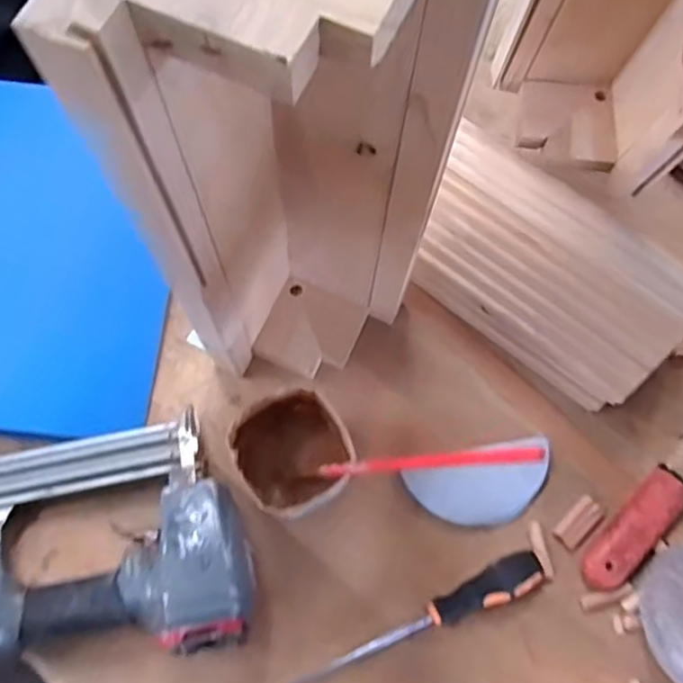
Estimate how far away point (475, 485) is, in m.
0.504
